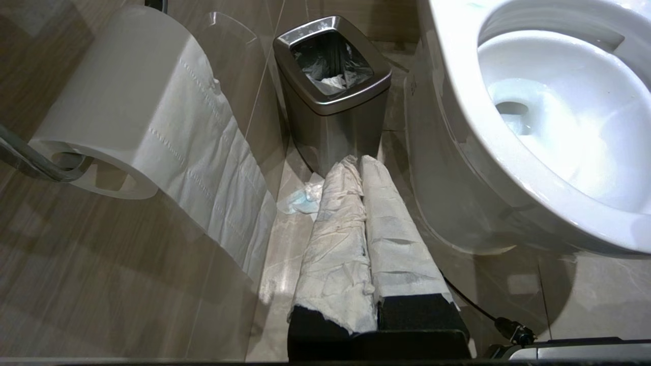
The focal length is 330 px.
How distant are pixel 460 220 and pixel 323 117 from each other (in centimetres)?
37.5

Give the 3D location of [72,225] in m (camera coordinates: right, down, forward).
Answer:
(-0.190, 0.032, 0.248)

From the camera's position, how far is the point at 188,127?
22.1 cm

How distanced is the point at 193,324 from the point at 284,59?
19.48 inches

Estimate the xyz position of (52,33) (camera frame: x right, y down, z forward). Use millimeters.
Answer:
(-185, -102, 224)

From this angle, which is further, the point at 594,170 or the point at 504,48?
the point at 504,48

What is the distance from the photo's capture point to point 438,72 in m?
0.50

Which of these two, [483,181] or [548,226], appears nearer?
[548,226]

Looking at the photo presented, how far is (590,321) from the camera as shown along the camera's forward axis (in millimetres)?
674

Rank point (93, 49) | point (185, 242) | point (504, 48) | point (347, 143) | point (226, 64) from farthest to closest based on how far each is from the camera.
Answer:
point (347, 143)
point (504, 48)
point (226, 64)
point (185, 242)
point (93, 49)

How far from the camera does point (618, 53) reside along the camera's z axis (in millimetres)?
539

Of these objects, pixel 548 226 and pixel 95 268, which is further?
pixel 548 226

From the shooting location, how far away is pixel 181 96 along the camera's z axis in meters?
0.21

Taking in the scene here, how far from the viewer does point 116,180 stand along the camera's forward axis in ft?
0.66

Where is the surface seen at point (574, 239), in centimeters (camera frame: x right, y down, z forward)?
(27.9, 6.1, 35.9)

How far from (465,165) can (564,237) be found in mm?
158

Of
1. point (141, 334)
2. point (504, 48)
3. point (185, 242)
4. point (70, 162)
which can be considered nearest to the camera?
point (70, 162)

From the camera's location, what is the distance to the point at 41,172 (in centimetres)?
14.9

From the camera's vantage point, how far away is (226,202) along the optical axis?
0.30 meters

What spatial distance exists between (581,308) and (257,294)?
69.5 centimetres

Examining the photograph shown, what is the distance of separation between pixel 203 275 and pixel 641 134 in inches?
26.94

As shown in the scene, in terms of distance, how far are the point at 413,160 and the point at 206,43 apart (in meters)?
0.60

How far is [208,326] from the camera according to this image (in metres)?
0.50
